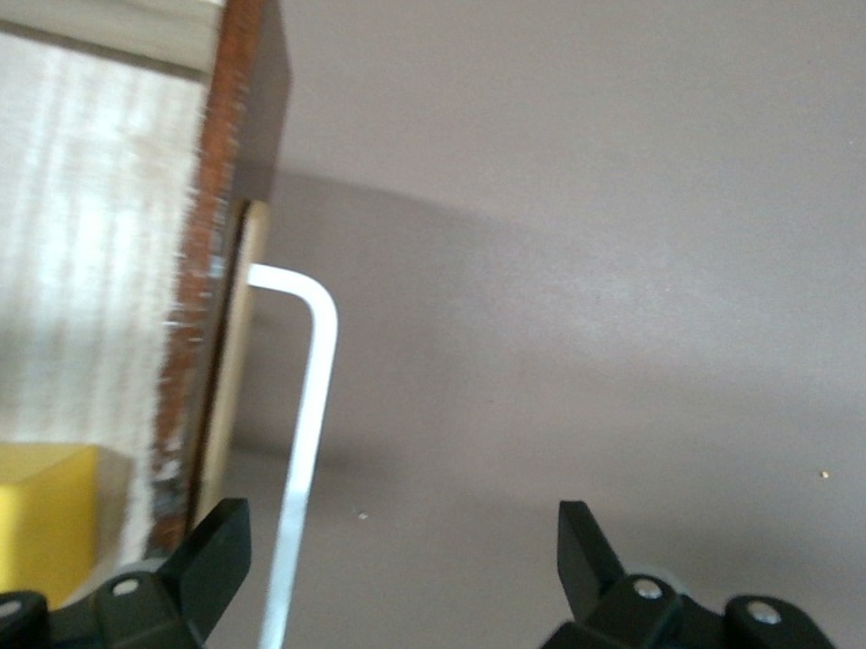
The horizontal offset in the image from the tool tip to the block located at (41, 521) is 0.115 m left.
